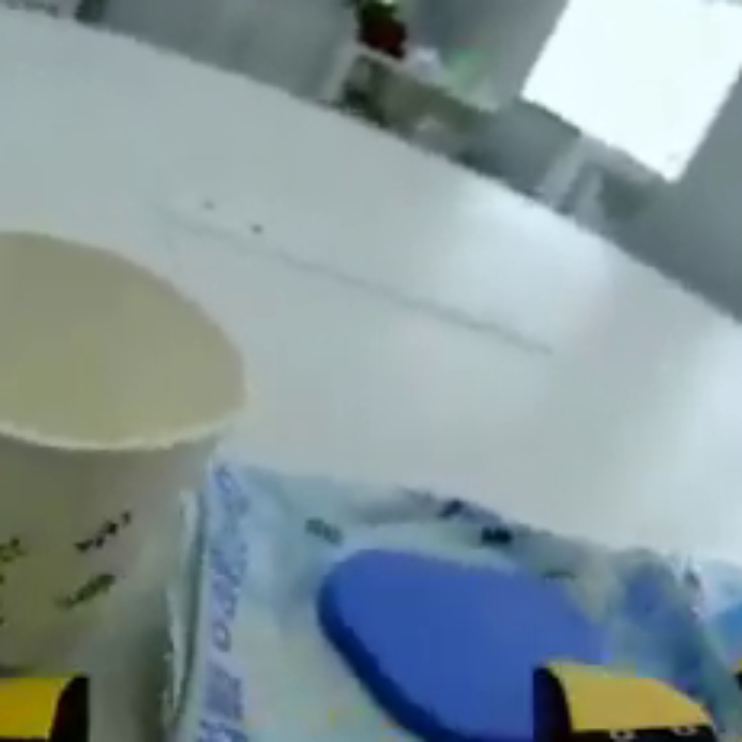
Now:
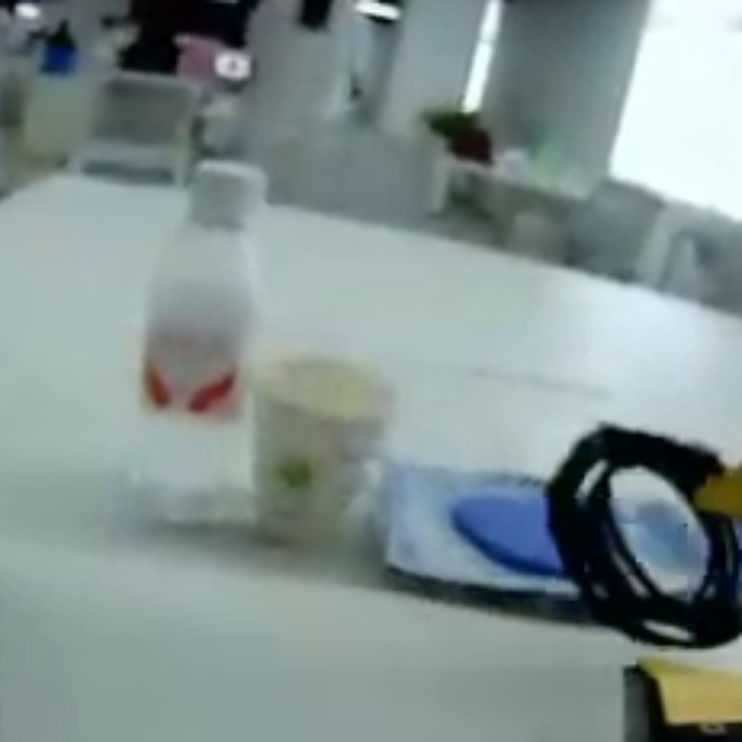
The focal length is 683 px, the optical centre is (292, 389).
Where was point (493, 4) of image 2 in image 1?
out of view
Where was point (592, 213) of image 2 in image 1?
[500, 128]
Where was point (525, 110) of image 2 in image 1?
[446, 15]
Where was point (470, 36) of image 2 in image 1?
out of view
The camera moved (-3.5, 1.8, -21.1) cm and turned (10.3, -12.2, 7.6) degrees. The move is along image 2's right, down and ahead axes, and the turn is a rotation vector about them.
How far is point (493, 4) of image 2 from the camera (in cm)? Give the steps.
Same point in image 1: out of view, so can't triangulate
Depth by eye: about 532.1 cm
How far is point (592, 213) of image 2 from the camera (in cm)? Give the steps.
Same point in image 1: (500, 128)
Lens distortion: too large to triangulate
Depth by eye: about 311.7 cm
